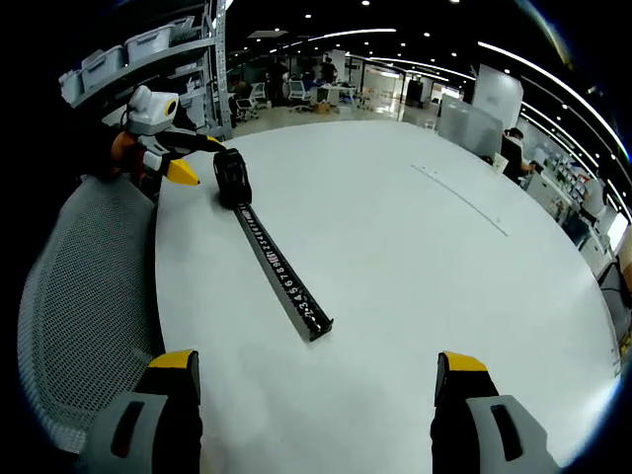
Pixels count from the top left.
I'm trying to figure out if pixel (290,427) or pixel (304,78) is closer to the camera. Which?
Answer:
Pixel (290,427)
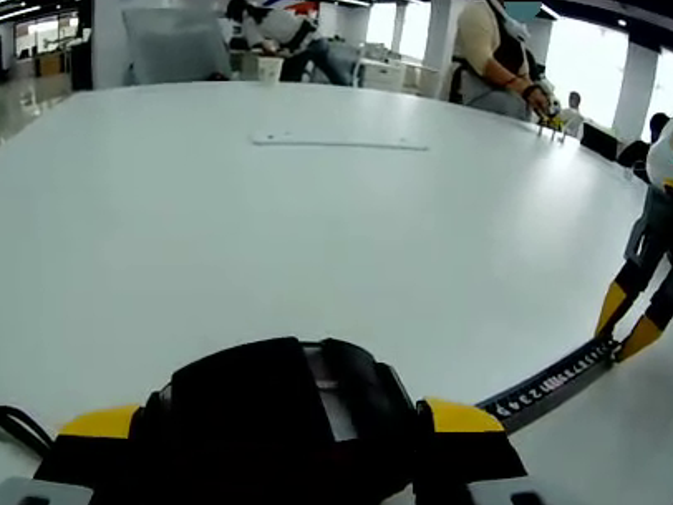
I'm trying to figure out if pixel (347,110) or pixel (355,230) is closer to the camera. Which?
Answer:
Pixel (355,230)
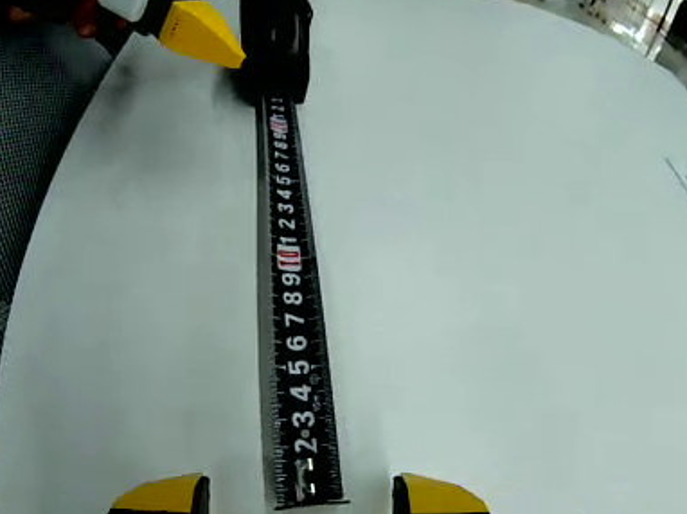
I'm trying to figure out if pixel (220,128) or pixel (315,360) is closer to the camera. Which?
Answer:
Pixel (315,360)
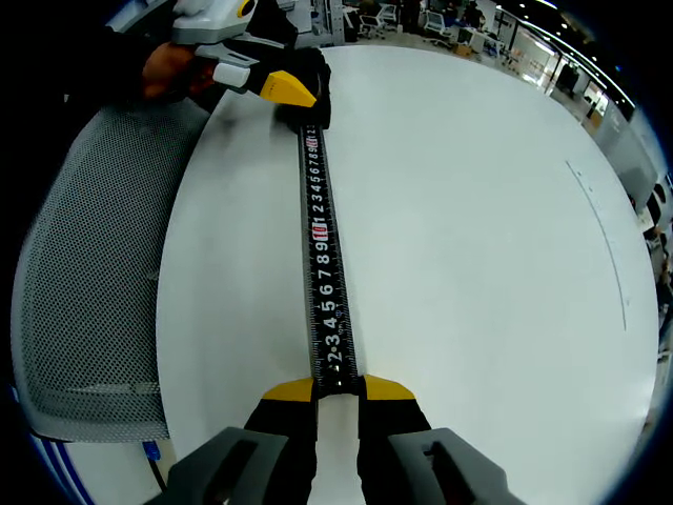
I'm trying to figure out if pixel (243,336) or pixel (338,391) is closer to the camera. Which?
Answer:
Pixel (338,391)
